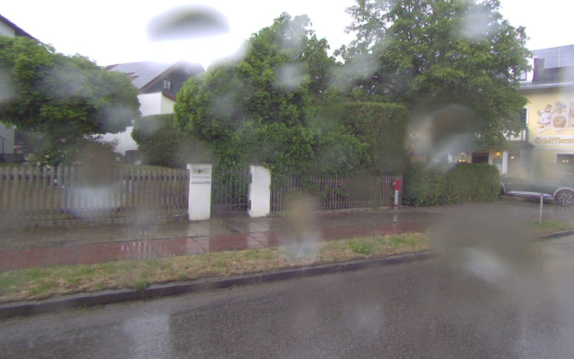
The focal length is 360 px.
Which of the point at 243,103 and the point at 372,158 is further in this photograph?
the point at 372,158

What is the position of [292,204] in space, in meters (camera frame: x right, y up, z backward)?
(0.16, -0.66, -9.88)

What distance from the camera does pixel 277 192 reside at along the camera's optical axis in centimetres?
966

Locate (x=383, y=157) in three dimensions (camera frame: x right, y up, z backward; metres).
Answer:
(3.11, 0.68, -11.46)

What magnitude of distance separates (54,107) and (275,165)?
239 inches

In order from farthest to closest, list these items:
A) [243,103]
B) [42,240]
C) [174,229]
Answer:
[243,103], [174,229], [42,240]

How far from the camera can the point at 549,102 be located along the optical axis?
2272 cm

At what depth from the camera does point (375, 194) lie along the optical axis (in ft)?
38.6

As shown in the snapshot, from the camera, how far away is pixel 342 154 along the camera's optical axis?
10525mm

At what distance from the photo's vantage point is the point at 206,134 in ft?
32.6

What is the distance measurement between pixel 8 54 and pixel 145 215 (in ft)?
19.1

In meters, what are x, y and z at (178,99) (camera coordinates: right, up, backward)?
(-2.79, 1.98, -9.46)

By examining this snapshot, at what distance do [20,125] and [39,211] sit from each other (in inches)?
209

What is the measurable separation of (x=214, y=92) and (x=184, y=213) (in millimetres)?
2931

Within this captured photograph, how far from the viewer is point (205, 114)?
9.18m

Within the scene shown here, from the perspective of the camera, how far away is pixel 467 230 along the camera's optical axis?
8.14 m

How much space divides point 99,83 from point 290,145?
5.77 meters

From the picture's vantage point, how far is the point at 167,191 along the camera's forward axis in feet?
26.7

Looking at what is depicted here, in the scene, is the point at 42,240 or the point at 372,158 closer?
the point at 42,240

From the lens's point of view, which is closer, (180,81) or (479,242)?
(479,242)

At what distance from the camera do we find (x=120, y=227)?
7.62 metres

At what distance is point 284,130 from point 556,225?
794cm

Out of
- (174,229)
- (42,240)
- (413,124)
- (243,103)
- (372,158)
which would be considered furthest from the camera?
(413,124)
